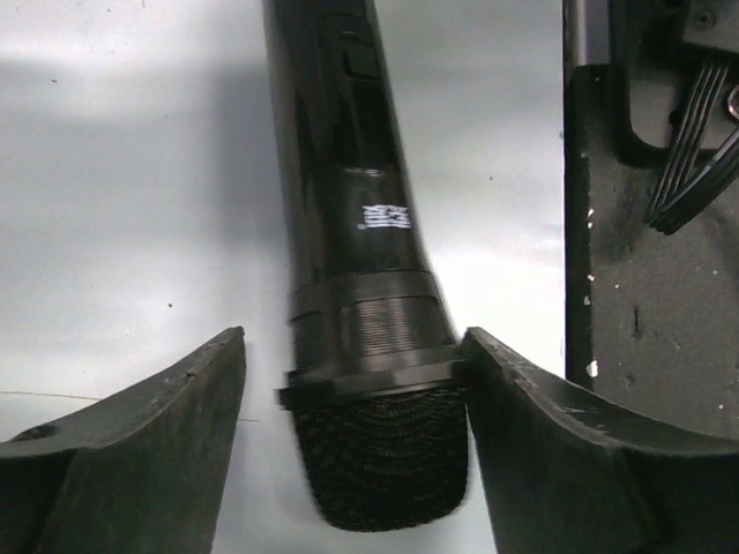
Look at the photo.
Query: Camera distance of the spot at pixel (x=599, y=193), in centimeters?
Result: 15.9 centimeters.
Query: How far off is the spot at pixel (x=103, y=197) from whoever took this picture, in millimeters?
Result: 174 millimeters.
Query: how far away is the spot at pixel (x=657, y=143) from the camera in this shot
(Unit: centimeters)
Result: 15.1 centimeters.
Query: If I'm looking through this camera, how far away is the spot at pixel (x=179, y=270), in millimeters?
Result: 167 millimeters.
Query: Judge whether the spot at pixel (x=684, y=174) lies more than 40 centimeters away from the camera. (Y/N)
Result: N.
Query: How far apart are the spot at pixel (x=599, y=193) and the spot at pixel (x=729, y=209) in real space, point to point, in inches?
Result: 1.5 inches.
